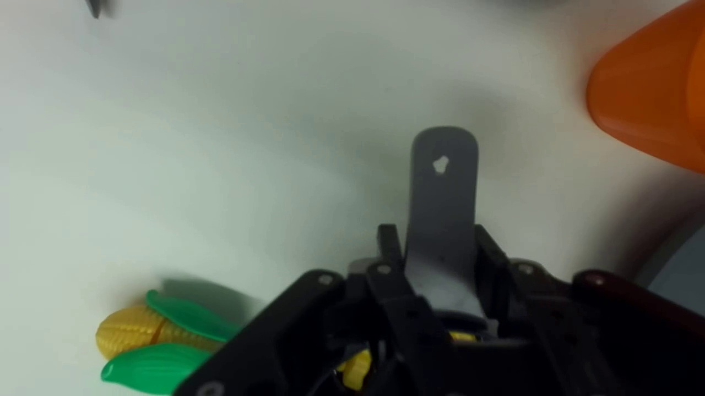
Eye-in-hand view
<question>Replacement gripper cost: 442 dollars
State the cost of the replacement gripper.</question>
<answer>The replacement gripper costs 442 dollars.</answer>
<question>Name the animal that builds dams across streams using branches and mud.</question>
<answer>Beaver</answer>
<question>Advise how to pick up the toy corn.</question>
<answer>Grip it gently around the middle</answer>
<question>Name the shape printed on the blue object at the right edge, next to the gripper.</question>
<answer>The object at the right edge next to the gripper is grey, not blue, and no printed shape is visible on it.</answer>
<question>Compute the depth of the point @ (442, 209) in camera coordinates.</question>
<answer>approx. 15.3 cm</answer>
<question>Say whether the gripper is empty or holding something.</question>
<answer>Holding something</answer>
